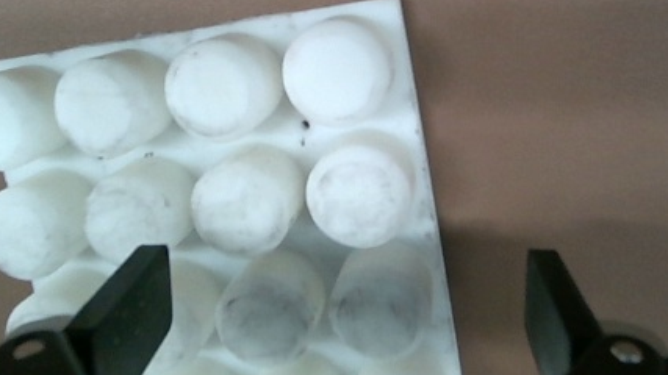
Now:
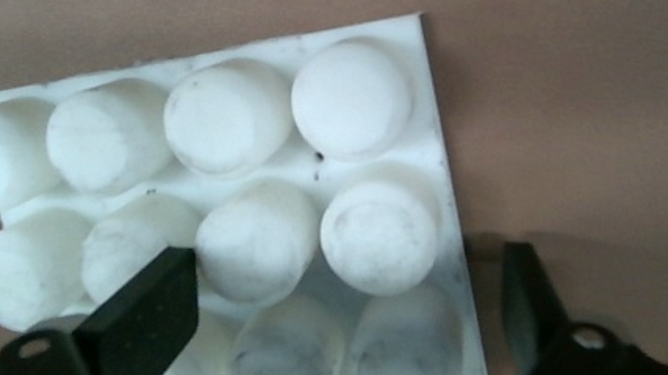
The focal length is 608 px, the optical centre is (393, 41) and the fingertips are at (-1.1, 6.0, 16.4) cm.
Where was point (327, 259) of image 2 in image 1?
[311, 214]
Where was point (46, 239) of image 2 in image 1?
[51, 196]
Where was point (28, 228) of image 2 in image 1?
[35, 186]
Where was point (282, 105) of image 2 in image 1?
[273, 76]
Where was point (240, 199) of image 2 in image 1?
[233, 160]
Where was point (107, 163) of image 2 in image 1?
[111, 125]
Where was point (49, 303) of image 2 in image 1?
[54, 254]
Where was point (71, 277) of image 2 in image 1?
[75, 230]
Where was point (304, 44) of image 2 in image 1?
[294, 21]
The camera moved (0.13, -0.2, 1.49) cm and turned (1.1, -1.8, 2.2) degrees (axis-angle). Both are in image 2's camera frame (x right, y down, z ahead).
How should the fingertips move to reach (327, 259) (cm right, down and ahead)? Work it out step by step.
Same point in image 1: (311, 214)
Lens distortion: small
Corrected for the turn = (311, 214) rotated by (-1.1, 1.8, -2.2) degrees = (337, 229)
Parallax in y = 229 - 259 = -30 px
Pixels from centre = 229 - 41 = 188 px
Depth = (focal length × move down - pixels from centre × move ahead) / parallax = (608 × (-0.2) - 188 × 1.49) / (-30) = (-121.6 - 280.12) / (-30) = -401.72 / (-30) = 13.4 cm
Right of the camera = (x - centre x) × depth / focal length = (327 - 393) × 13.4 / 608 = -1.5 cm
Down from the camera = (y - centre y) × depth / focal length = (259 - 41) × 13.4 / 608 = 4.8 cm
Offset = (right, down, depth) - fingertips = (-1.5, 4.8, 13.4) - (-1.1, 6.0, 16.4) = (-0.4, -1.2, -3.0) cm
Between the fingers? maybe
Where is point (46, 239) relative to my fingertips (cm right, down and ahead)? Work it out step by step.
Same point in image 1: (51, 196)
Lens distortion: small
Corrected for the turn = (51, 196) rotated by (-1.1, 1.8, -2.2) degrees = (80, 218)
Parallax in x = 80 - 46 = 34 px
Pixels from centre = 80 - 393 = -313 px
Depth = (focal length × move right - pixels from centre × move ahead) / parallax = (608 × 0.13 - (-313) × 1.49) / 34 = (79.04 - (-466.37)) / 34 = 545.41 / 34 = 16.0 cm
Right of the camera ≈ -9.3 cm
Down from the camera ≈ 5.3 cm
Offset = (right, down, depth) - fingertips = (-9.3, 5.3, 16.0) - (-1.1, 6.0, 16.4) = (-8.2, -0.7, -0.4) cm
Between the fingers? no
